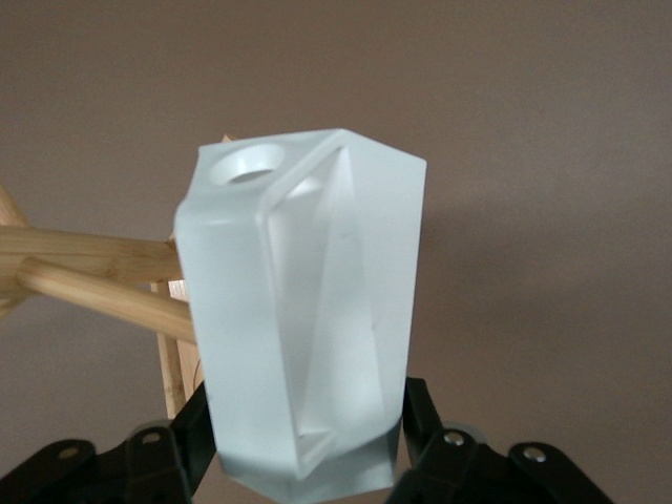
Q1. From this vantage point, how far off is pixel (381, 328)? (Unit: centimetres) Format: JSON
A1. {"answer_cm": 12.1}

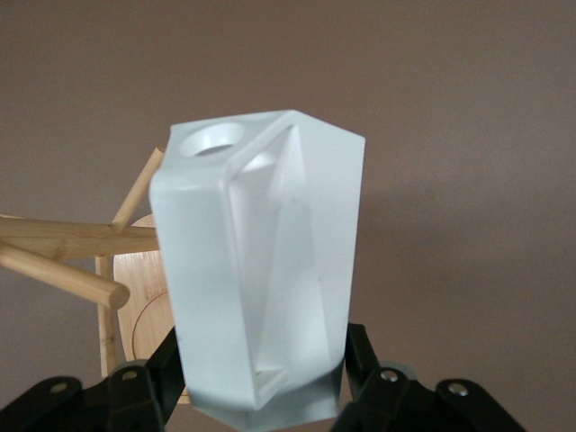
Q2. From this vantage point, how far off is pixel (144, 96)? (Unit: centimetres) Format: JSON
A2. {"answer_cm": 41.4}

